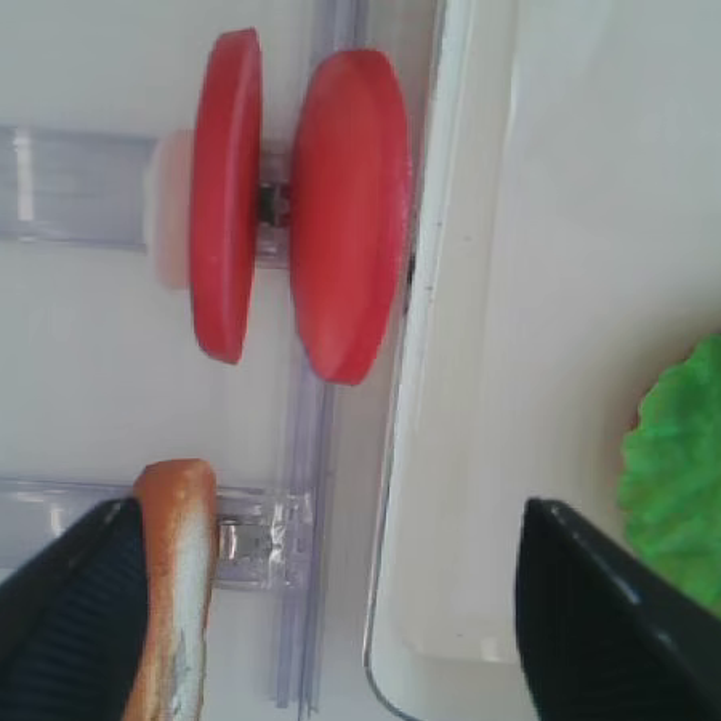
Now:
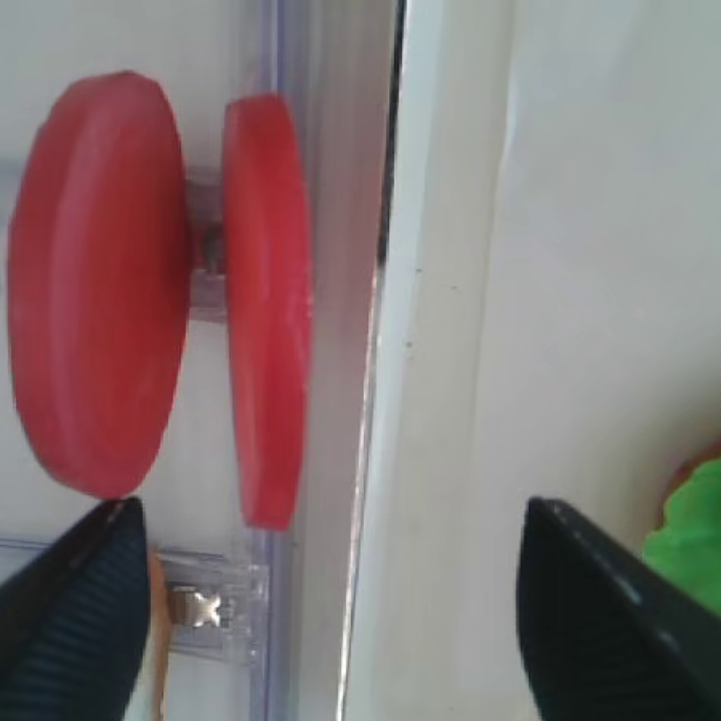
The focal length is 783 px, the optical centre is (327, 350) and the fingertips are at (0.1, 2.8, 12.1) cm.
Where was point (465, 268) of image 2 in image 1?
[477, 221]
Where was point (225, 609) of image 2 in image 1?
[264, 540]
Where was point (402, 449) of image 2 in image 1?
[427, 384]
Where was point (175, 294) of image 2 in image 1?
[252, 243]
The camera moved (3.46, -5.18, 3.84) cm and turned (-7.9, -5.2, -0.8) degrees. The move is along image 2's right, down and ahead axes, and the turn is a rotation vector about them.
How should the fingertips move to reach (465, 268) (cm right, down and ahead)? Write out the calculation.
Match in image 1: (477, 221)
Lens distortion: small
Without the rotation = (477, 221) rotated by (7.9, 5.2, 0.8) degrees = (561, 105)
Parallax in y = 105 - 268 = -163 px
Pixels from centre = 105 - 350 = -245 px
Depth = (focal length * move down - pixels from centre * move ahead) / parallax = (783 * (-5.18) - (-245) * 3.84) / (-163) = (-4055.94 - (-940.8)) / (-163) = -3115.14 / (-163) = 19.1 cm
Right of the camera = (x - centre x) * depth / focal length = (465 - 327) * 19.1 / 783 = 3.4 cm
Down from the camera = (y - centre y) * depth / focal length = (268 - 350) * 19.1 / 783 = -2.0 cm
Offset = (right, down, depth) - fingertips = (3.4, -2.0, 19.1) - (0.1, 2.8, 12.1) = (3.3, -4.8, 7.0) cm
Would the fingertips close on that exact spot? no
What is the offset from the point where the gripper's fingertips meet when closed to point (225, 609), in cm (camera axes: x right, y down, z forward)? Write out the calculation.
Match in image 1: (264, 540)
Lens distortion: small
Without the rotation = (264, 540) rotated by (7.9, 5.2, 0.8) degrees = (334, 428)
Parallax in y = 428 - 609 = -181 px
Pixels from centre = 428 - 350 = 78 px
Depth = (focal length * move down - pixels from centre * move ahead) / parallax = (783 * (-5.18) - 78 * 3.84) / (-181) = (-4055.94 - 299.52) / (-181) = -4355.46 / (-181) = 24.1 cm
Right of the camera = (x - centre x) * depth / focal length = (225 - 327) * 24.1 / 783 = -3.1 cm
Down from the camera = (y - centre y) * depth / focal length = (609 - 350) * 24.1 / 783 = 8.0 cm
Offset = (right, down, depth) - fingertips = (-3.1, 8.0, 24.1) - (0.1, 2.8, 12.1) = (-3.2, 5.2, 12.0) cm
Would the fingertips close on that exact spot? no
